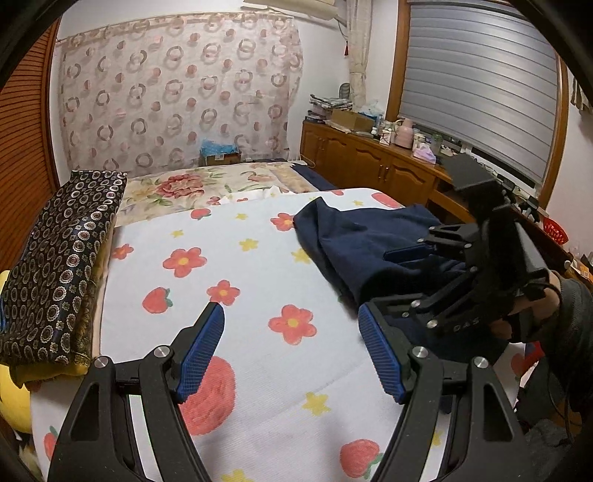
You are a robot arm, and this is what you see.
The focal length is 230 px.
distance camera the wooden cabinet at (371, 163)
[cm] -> 146
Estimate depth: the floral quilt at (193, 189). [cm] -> 101
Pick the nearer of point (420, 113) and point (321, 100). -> point (420, 113)
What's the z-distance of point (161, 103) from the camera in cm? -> 134
